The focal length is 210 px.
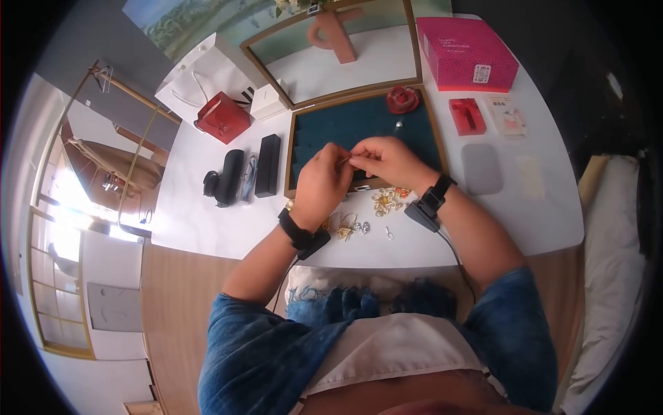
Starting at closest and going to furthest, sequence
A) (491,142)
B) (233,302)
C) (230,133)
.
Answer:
(233,302) < (491,142) < (230,133)

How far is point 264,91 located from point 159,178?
85.1 cm

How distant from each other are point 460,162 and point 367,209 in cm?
22.0

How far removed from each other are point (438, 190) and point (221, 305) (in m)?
0.397

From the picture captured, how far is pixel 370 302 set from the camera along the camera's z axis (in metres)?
0.360

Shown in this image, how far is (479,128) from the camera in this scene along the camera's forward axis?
1.129 feet

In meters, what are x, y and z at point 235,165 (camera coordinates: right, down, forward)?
(-0.280, -0.123, 0.576)

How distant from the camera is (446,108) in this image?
1.338 feet

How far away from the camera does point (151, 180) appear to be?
883 mm

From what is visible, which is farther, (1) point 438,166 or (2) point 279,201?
(2) point 279,201

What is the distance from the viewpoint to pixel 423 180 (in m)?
0.317

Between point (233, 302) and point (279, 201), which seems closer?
point (233, 302)

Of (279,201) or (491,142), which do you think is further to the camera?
(279,201)

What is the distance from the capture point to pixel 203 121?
1.799ft

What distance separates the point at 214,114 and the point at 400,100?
53.5 cm

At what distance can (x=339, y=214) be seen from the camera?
1.458 ft

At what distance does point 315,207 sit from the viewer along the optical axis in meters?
0.335

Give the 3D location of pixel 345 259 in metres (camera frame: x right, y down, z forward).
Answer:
(0.030, 0.104, 0.410)

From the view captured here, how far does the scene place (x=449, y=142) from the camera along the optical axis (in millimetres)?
390

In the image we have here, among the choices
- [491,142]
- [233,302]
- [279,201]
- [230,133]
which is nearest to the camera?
[233,302]

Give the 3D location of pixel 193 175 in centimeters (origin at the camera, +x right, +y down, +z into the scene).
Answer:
(-54.7, -12.5, 71.6)

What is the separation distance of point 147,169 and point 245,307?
3.522 feet

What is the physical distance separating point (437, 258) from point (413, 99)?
34.4 cm
